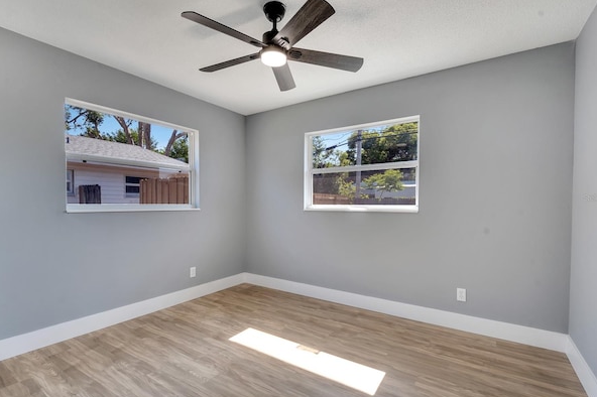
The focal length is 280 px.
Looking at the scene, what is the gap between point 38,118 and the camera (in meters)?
2.32

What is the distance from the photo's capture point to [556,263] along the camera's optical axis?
7.62 ft

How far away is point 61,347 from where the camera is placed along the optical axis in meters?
2.33

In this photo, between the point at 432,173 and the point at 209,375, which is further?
the point at 432,173

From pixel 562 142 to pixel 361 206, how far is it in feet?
6.02

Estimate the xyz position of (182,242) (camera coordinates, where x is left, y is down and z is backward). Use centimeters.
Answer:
(142, 54, -344)

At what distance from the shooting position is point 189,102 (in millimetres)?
3494

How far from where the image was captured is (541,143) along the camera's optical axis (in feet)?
7.79

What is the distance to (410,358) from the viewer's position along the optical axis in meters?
2.21

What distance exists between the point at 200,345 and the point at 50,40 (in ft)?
9.26

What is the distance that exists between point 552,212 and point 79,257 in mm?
4101

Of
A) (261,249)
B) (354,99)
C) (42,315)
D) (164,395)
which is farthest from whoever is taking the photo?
(261,249)

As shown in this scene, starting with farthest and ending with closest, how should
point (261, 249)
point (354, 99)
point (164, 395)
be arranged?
point (261, 249) > point (354, 99) > point (164, 395)

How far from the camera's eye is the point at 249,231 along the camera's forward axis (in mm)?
4270

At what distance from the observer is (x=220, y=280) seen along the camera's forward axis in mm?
3903

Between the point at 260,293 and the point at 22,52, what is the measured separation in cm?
335

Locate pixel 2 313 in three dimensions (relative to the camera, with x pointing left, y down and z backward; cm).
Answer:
(225, 88, -214)

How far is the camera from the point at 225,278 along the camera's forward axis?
13.0 feet

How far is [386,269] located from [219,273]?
2.23 meters

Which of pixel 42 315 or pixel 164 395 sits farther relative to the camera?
pixel 42 315

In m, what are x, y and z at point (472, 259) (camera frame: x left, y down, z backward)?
(-1.62, 0.57, -2.64)

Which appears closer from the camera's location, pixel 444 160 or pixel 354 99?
pixel 444 160

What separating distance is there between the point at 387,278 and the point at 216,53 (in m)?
2.81
